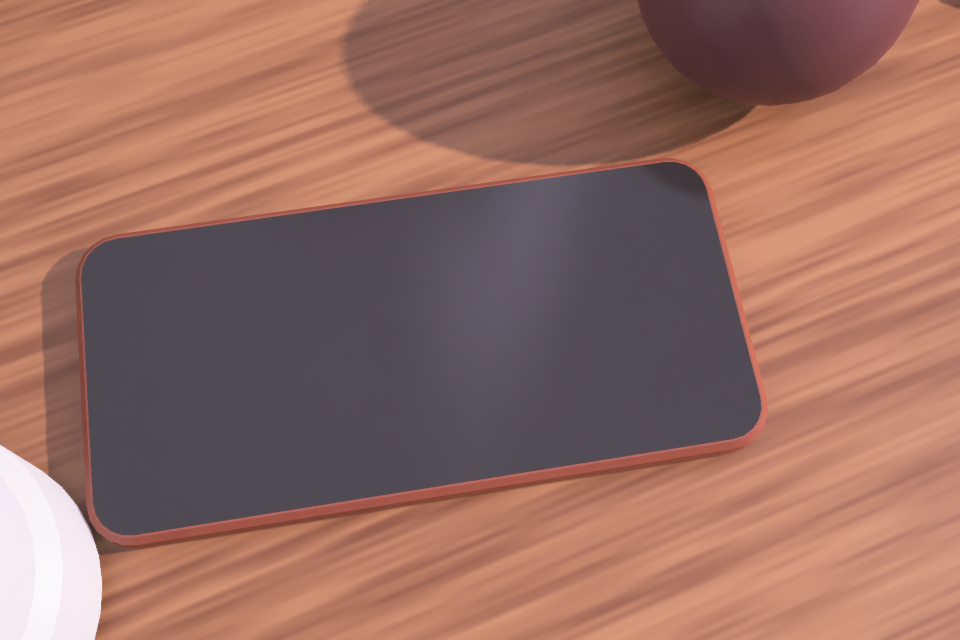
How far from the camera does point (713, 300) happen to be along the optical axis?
10.79 inches

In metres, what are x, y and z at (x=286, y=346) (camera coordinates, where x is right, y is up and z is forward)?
(-0.046, -0.006, 0.268)

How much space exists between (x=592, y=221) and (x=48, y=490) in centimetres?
14.1

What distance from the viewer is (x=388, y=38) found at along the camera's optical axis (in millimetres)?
307

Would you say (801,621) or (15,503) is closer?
(15,503)

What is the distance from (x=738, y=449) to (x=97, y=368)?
153 mm

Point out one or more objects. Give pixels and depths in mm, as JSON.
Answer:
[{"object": "phone", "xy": [408, 351], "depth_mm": 268}]

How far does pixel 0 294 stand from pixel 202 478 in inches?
2.90

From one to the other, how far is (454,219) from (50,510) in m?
0.115

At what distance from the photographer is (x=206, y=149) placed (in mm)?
294

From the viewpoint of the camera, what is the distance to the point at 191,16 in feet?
1.009

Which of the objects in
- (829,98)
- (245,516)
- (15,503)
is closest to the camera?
(15,503)

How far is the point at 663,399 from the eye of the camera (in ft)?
0.870

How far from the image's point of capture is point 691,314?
0.273 meters

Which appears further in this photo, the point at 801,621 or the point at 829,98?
the point at 829,98

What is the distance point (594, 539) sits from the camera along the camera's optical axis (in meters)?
0.262

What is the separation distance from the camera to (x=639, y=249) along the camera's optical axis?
0.913 ft

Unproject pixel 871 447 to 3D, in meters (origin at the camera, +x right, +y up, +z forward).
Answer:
(0.094, -0.031, 0.271)
